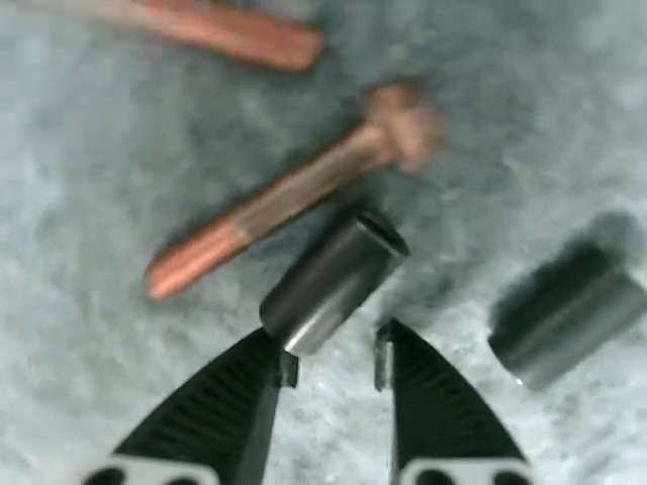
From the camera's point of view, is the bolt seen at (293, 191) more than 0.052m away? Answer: Yes.
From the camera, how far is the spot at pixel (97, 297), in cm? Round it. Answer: 13cm.
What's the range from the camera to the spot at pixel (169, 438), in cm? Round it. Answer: 8cm.
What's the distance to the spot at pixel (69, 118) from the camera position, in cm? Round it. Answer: 11cm.
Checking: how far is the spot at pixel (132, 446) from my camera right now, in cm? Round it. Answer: 8cm.
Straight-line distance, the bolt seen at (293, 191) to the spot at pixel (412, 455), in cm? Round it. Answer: 6cm.
